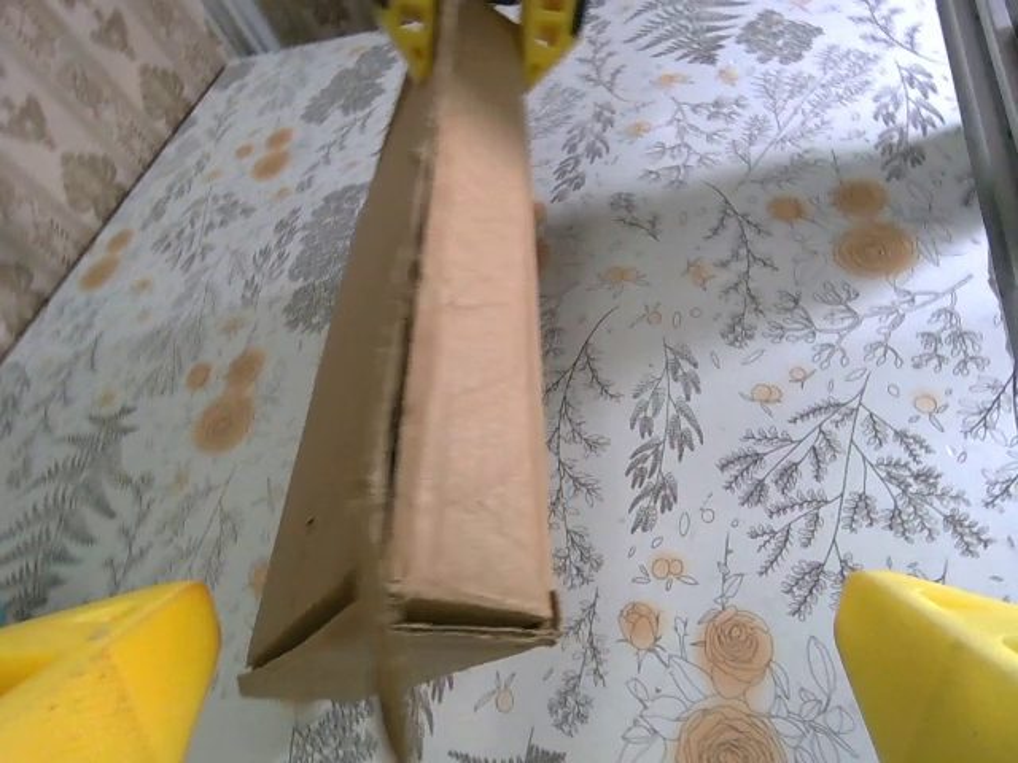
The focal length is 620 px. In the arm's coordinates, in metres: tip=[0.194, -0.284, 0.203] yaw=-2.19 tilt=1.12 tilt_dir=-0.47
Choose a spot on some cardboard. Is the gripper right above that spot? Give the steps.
Cardboard: at (411, 560)
Spot straight below the gripper: (669, 747)
Error right in the picture ≈ -0.034 m
Error up in the picture ≈ 0.022 m
Picture right, in the arm's axes = (cos(yaw), sin(yaw)) = (cos(-2.19), sin(-2.19)) = (-0.580, -0.814)
Picture up, in the arm's axes = (-sin(yaw), cos(yaw)) = (0.814, -0.580)
Move = error right · picture right + error up · picture up = -0.034 · (-0.580, -0.814) + 0.022 · (0.814, -0.580) = (0.038, 0.015) m
New position = tip + move = (0.194, -0.284) + (0.038, 0.015) = (0.232, -0.269) m
Distance to move = √(0.038² + 0.015²) = 0.041 m
Lined up (within 0.02 m)? 0.041 ≥ 0.02, so no
